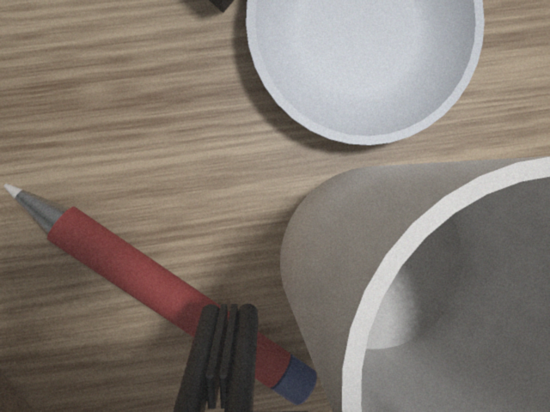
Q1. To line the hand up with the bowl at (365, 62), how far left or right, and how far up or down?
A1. 4.6 cm right and 7.0 cm up to line up with the bowl.

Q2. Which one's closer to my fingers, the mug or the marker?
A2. Closer one's the marker.

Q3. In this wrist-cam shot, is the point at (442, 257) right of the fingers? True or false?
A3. True

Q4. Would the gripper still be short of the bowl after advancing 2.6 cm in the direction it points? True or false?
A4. True

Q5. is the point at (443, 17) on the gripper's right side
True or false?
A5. True

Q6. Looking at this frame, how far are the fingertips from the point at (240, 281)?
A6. Roughly 3.9 cm.

